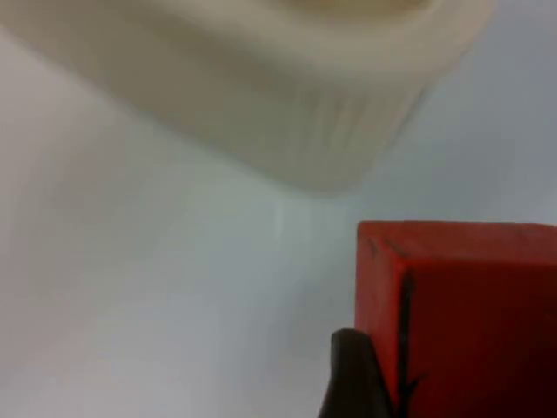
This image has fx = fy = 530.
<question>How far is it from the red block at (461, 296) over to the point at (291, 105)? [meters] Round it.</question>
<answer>0.18 meters.</answer>
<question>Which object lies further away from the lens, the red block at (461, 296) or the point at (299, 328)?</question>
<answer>The point at (299, 328).</answer>
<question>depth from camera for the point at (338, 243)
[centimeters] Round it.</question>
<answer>35 centimeters.</answer>
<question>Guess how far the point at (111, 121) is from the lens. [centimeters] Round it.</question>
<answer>37 centimeters.</answer>
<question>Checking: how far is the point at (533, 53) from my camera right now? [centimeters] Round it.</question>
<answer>44 centimeters.</answer>
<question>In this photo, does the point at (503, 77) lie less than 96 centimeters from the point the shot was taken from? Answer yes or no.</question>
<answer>Yes.</answer>
